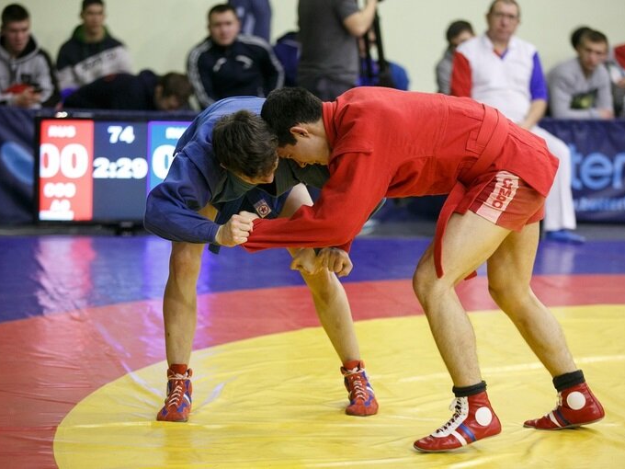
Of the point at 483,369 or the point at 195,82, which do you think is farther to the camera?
the point at 195,82

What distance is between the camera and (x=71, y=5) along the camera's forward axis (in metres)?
19.4

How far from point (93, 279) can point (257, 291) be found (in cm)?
103

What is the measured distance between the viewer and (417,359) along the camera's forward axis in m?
8.09

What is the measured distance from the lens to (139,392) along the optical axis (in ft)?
23.4

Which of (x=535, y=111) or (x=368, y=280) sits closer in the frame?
(x=368, y=280)

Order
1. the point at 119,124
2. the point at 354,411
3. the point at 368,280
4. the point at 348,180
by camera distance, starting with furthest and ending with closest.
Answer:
the point at 119,124, the point at 368,280, the point at 354,411, the point at 348,180

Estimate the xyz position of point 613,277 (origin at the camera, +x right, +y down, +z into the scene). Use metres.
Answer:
(1.76, 0.25, 11.89)

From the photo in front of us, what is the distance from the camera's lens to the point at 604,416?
20.9 ft

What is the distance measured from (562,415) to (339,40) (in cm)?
795

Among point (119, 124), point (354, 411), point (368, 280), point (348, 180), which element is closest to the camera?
point (348, 180)

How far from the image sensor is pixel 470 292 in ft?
35.3

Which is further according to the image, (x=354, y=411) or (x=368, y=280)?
(x=368, y=280)

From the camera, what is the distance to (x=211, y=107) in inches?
269

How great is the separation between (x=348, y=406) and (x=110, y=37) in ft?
37.0

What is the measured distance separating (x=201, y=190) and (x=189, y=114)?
8.70 m

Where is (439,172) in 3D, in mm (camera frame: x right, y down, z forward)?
(382, -186, 6116)

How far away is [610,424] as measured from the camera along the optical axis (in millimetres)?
6445

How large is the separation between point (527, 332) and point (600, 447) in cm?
57

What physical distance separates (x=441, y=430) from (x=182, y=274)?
1182 millimetres

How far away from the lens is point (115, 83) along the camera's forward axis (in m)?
16.0

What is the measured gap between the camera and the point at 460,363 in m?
6.00

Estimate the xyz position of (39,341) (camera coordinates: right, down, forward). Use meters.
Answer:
(-1.12, 0.44, 8.37)
